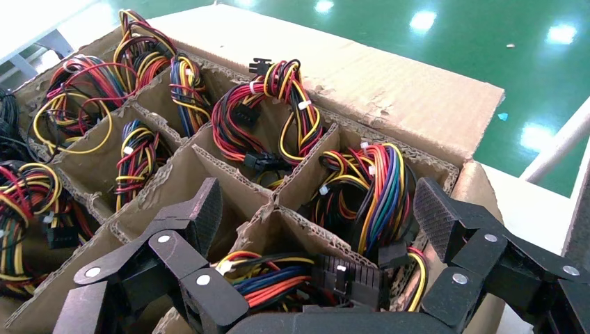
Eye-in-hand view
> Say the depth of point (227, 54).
roughly 0.29 m
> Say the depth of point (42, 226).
roughly 0.24 m
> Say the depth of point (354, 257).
roughly 0.18 m
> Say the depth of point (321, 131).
roughly 0.23 m
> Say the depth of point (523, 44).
roughly 1.64 m
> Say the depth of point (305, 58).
roughly 0.29 m
